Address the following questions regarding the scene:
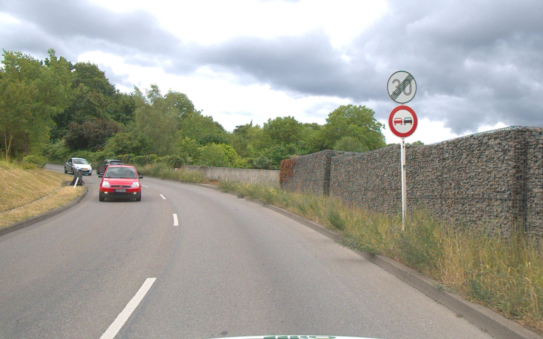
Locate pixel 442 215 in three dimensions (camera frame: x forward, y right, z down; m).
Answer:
(8.61, 3.13, 0.87)

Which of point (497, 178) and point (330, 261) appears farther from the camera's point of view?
point (330, 261)

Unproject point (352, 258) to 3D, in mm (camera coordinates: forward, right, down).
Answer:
(7934, 1330, 1512)

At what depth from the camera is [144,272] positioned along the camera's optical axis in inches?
269

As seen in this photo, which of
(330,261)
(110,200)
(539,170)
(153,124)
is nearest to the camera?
(539,170)

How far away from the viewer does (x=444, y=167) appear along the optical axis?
8.61 meters

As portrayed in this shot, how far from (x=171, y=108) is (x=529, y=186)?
189 ft

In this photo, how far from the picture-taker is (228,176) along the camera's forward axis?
1265 inches

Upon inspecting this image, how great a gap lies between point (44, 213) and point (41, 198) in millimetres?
5306

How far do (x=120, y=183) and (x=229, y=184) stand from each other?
7.64 meters

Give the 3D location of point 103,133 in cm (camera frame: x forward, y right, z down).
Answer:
(6082, -2294, -423)

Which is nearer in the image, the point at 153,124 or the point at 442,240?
the point at 442,240

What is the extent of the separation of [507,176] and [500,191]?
0.81 ft

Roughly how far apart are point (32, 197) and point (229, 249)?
12136 mm

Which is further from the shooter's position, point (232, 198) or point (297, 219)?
point (232, 198)

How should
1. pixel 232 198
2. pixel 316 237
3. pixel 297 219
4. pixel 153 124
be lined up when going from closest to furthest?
1. pixel 316 237
2. pixel 297 219
3. pixel 232 198
4. pixel 153 124

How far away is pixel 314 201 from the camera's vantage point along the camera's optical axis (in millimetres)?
14004

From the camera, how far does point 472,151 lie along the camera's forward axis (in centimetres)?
779

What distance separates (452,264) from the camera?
5.76m

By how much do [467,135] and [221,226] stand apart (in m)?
6.52

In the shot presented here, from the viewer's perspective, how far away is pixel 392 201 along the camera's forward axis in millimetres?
10936

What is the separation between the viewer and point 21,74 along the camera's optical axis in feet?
111

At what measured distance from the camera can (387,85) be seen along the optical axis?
8.43m
